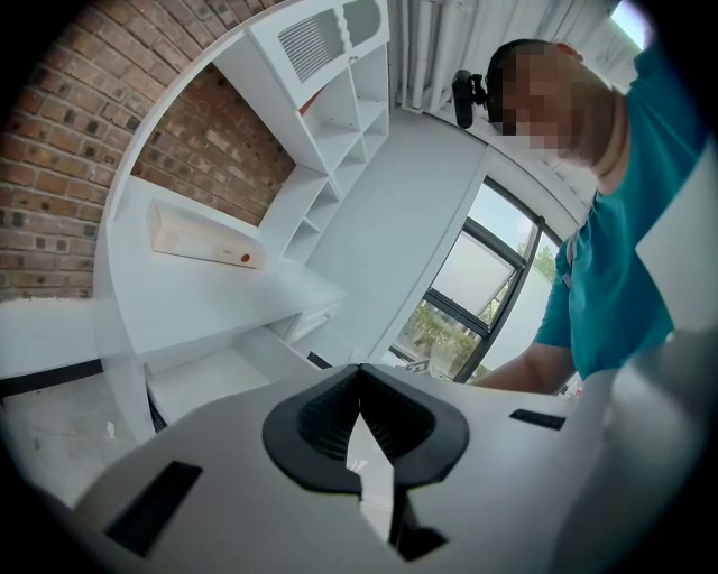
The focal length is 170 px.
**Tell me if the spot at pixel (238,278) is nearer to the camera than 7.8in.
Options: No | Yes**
No

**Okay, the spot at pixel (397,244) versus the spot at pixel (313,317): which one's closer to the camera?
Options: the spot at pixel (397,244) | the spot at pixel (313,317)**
the spot at pixel (313,317)

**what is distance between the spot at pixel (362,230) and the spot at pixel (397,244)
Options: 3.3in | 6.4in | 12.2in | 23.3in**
12.2in

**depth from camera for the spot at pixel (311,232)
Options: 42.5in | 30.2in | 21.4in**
42.5in

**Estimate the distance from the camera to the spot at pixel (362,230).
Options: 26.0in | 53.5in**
53.5in

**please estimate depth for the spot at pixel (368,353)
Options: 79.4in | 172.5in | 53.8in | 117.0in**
53.8in

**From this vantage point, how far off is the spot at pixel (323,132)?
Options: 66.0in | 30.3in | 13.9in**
30.3in

